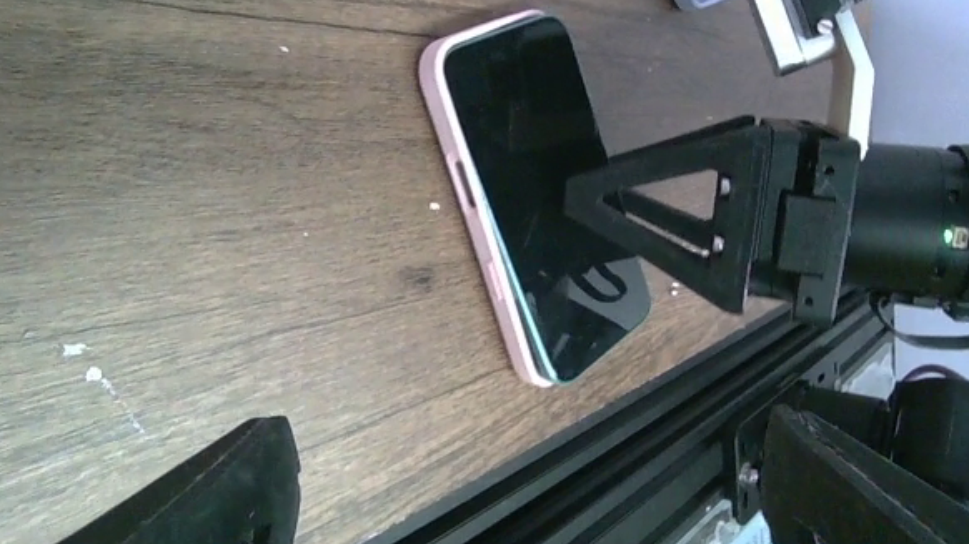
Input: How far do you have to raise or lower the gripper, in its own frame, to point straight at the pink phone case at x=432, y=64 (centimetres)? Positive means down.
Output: -2.2
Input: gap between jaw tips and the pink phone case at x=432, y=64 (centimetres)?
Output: 17.0
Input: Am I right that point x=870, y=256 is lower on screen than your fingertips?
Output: no
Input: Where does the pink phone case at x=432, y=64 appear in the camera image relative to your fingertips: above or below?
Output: above
